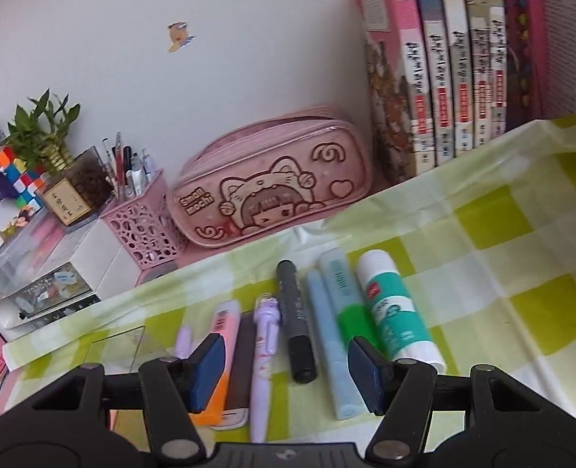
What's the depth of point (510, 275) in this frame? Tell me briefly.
Roughly 22.7 centimeters.
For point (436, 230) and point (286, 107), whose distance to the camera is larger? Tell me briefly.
Farther: point (286, 107)
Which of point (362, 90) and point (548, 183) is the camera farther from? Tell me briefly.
Point (362, 90) is further away.
